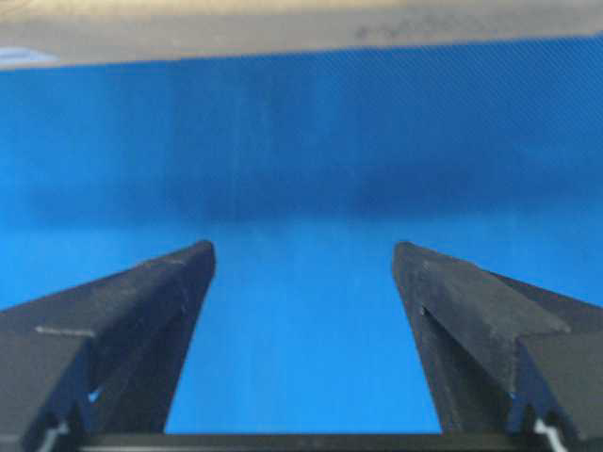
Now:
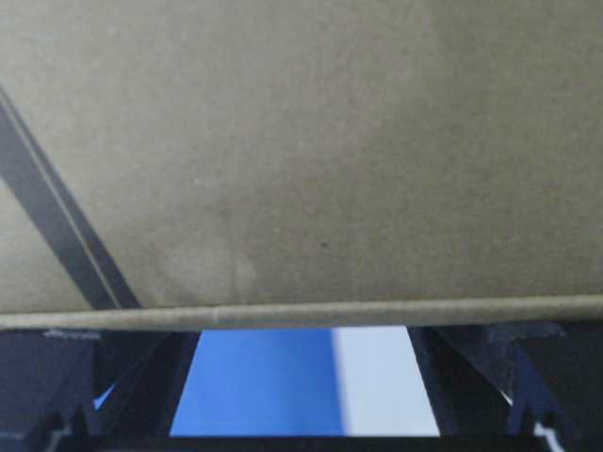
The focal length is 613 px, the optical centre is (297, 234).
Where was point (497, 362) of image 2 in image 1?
on the gripper
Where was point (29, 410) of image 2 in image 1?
on the gripper
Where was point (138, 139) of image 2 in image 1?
out of view
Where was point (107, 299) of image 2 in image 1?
moved
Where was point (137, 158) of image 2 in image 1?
out of view
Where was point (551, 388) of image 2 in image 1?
on the gripper
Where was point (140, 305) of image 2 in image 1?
moved
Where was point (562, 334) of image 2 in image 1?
on the gripper
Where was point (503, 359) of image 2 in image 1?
on the gripper
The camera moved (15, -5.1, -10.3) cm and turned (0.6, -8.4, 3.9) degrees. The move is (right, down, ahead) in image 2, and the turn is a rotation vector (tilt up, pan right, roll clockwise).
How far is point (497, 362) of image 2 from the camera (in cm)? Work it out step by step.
In image 1: it moves with the camera, so can't triangulate
Depth ≈ 9.7 cm
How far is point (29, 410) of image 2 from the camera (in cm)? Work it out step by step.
In image 1: it moves with the camera, so can't triangulate
Depth ≈ 8.0 cm
